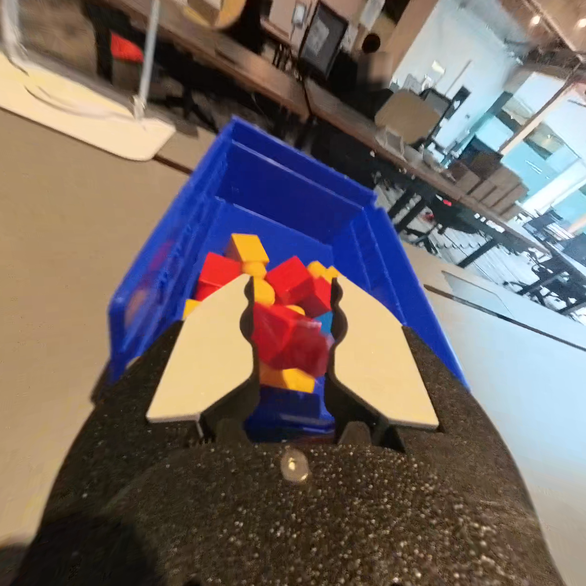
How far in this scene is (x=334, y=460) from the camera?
4.9cm

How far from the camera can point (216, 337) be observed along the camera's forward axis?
0.083 metres

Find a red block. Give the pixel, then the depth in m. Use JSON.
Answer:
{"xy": [285, 339], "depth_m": 0.157}

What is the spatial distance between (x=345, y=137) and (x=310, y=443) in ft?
5.689

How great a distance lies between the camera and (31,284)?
178mm

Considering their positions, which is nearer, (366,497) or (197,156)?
(366,497)

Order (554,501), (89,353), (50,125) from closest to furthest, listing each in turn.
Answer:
1. (89,353)
2. (50,125)
3. (554,501)

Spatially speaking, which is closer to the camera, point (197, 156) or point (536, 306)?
point (197, 156)

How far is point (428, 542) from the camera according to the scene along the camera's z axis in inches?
1.56

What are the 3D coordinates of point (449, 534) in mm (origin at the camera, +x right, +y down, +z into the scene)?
(26, 40, 40)

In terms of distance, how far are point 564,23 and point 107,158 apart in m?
7.742

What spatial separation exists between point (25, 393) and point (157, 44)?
2005mm

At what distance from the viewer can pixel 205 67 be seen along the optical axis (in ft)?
4.845

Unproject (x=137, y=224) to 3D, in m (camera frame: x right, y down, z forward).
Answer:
(-0.161, -0.071, 0.255)

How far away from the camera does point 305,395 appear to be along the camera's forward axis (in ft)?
0.615

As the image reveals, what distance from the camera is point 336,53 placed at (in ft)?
5.644

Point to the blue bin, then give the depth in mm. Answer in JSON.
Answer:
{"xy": [285, 196], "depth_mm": 337}

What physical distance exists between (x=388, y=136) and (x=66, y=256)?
1889mm

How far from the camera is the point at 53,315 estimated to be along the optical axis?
0.173 m
